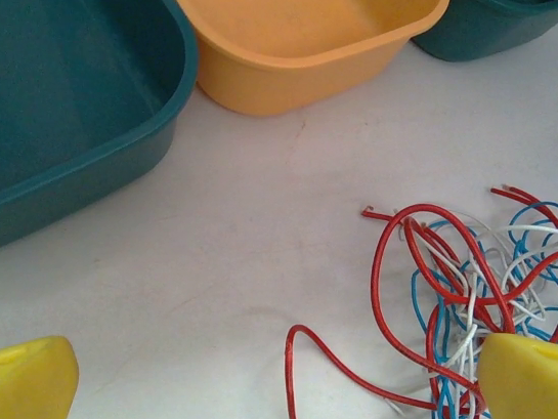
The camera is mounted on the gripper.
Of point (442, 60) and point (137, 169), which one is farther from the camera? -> point (442, 60)
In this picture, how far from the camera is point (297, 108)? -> 25.7 cm
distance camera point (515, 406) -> 8.3 cm
